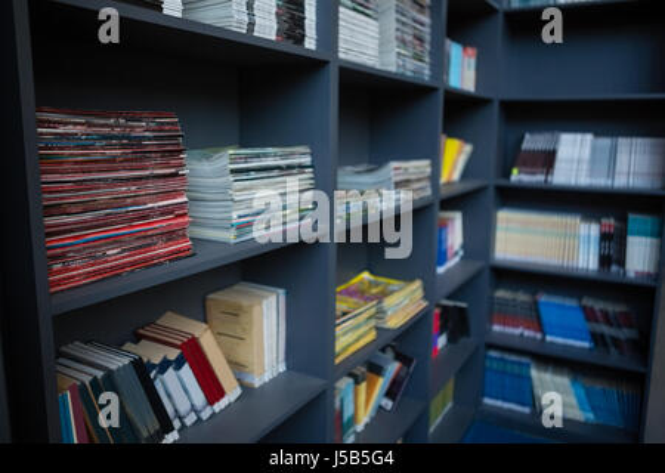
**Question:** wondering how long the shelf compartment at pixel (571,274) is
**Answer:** 0.64 m

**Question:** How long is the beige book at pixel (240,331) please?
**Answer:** 0.24 m

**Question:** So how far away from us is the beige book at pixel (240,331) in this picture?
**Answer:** 1.74 m

